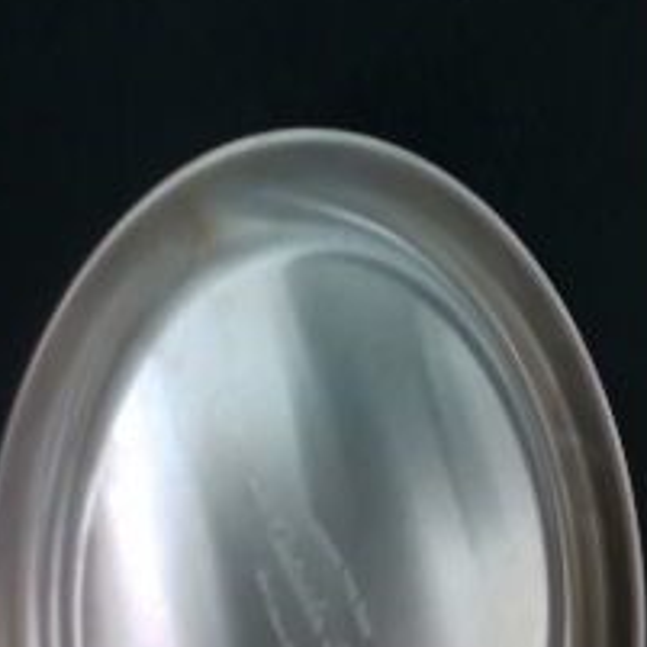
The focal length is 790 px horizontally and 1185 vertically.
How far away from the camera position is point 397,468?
215mm

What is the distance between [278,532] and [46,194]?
8.7cm

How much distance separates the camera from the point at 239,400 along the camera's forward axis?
21.4cm

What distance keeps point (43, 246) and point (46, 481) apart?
0.042 m

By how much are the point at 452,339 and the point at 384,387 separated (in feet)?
0.067

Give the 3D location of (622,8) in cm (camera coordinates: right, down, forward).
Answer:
(8.2, -5.8, 21.9)

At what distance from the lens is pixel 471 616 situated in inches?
8.45

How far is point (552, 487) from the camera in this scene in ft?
0.705

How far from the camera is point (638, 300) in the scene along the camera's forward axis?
217 millimetres

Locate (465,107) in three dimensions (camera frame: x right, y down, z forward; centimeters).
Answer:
(3.9, -3.9, 21.8)

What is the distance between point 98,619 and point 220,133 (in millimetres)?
93

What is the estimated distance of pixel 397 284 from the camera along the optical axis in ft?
0.707

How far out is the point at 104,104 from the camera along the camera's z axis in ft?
0.708

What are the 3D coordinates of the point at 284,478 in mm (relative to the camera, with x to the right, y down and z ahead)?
(-10, 28, 214)

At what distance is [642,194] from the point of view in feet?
0.715

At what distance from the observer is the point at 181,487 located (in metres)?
0.214

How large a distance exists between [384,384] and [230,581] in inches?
2.16

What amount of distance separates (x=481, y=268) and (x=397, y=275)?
22 mm
